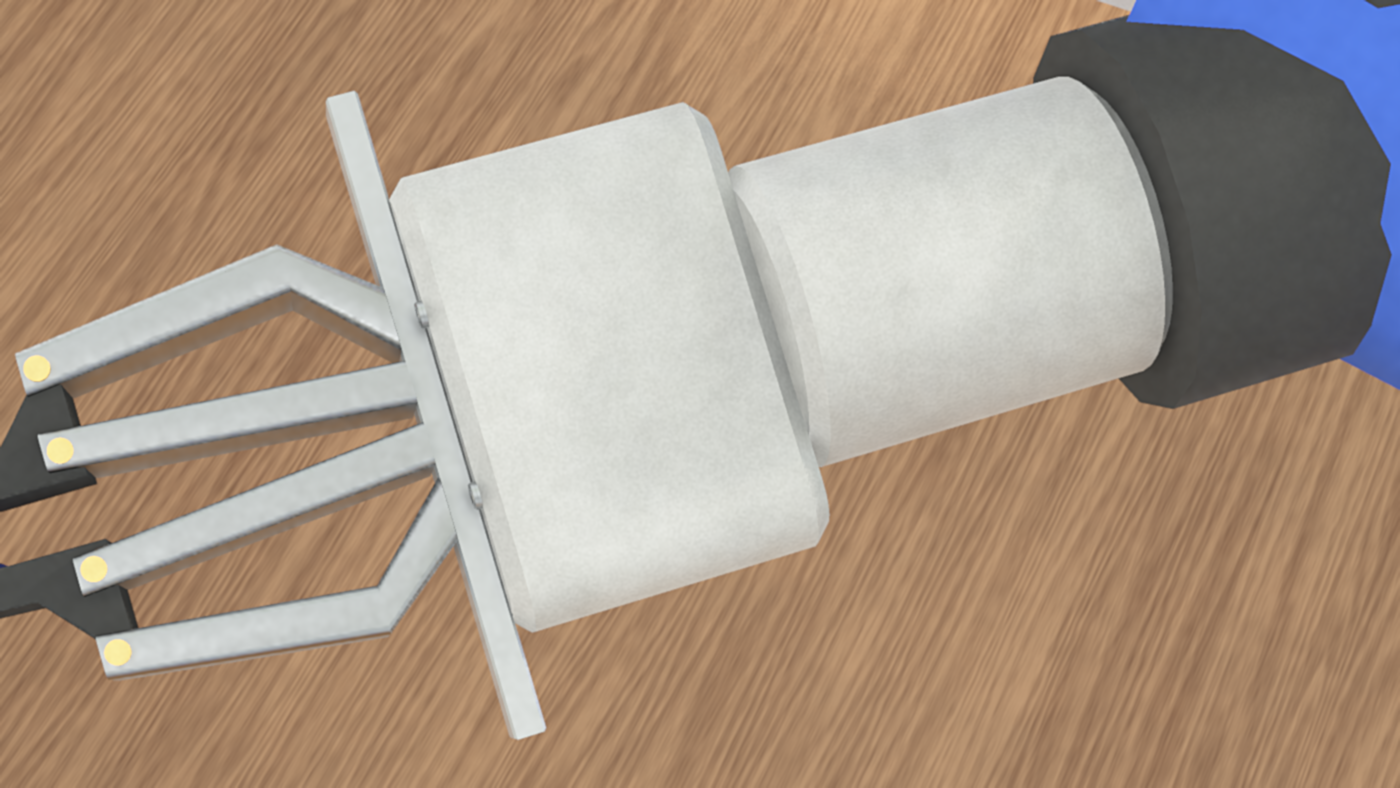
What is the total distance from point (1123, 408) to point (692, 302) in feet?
3.23

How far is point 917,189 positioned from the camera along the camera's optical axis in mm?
448

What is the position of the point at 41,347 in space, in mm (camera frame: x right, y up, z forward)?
(-115, 8, 436)

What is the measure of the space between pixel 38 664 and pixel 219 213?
12.15 inches

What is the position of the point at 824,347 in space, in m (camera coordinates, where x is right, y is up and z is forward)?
(0.022, 0.008, 0.441)

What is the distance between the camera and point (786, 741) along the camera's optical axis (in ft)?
4.26

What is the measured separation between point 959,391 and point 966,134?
0.155ft

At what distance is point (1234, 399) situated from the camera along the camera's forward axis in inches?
55.43

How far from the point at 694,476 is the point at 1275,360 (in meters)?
0.11

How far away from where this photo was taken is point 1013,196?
448mm

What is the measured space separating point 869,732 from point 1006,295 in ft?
2.88

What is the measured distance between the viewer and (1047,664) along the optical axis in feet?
4.33

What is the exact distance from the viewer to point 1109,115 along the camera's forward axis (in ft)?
1.50

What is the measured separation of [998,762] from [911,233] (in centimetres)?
88.3

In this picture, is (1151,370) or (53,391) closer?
(53,391)

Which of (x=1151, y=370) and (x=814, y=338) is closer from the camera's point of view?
(x=814, y=338)

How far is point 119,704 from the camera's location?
4.336ft

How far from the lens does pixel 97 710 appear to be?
1.32 meters

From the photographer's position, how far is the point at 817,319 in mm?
440

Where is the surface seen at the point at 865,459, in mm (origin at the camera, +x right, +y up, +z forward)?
(93, -37, 1393)

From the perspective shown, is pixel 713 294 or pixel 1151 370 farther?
pixel 1151 370
